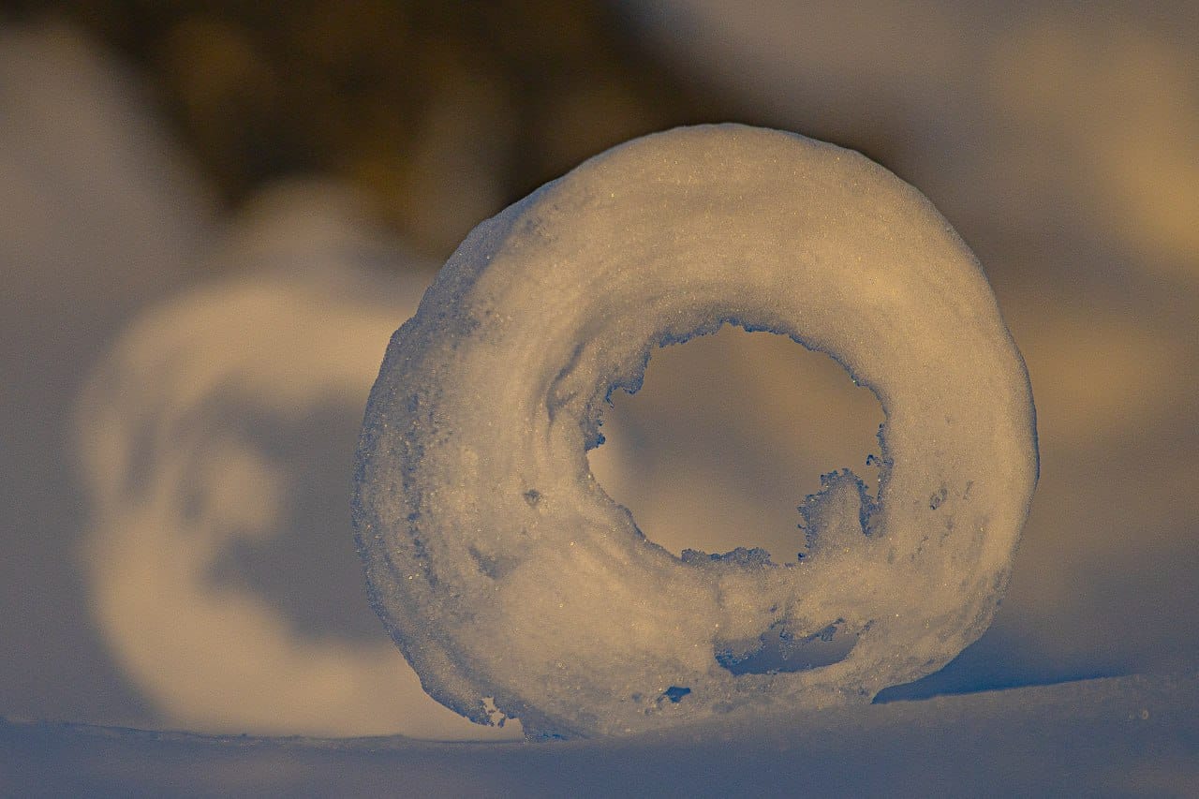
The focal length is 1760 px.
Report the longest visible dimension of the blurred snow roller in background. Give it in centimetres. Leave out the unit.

27.5

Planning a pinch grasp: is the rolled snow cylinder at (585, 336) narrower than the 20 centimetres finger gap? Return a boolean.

false

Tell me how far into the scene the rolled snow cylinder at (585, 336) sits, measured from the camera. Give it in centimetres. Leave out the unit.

63.6

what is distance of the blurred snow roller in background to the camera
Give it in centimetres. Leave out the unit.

91.5

